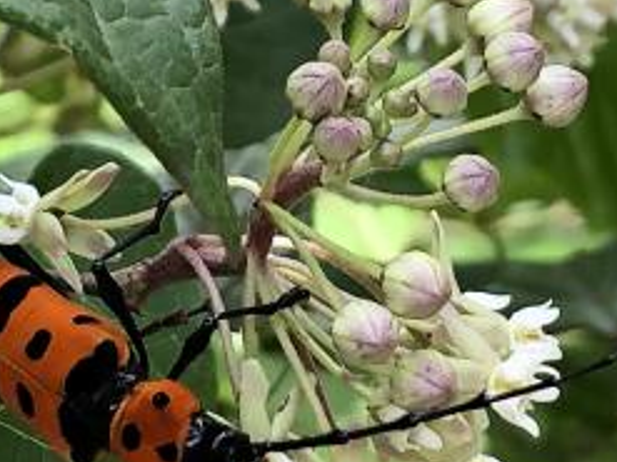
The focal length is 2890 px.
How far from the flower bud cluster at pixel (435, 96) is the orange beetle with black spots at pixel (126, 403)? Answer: The distance is about 1.1 inches.
